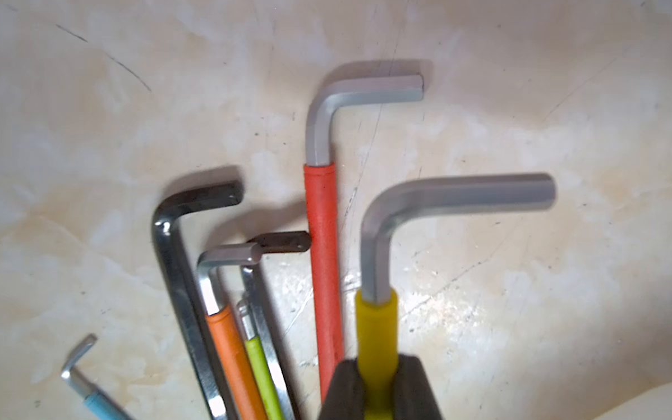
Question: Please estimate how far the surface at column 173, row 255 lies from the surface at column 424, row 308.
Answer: The distance is about 12.4 cm.

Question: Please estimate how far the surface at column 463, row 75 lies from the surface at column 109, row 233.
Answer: The distance is about 18.6 cm.

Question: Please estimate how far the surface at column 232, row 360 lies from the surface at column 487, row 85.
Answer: The distance is about 17.4 cm.

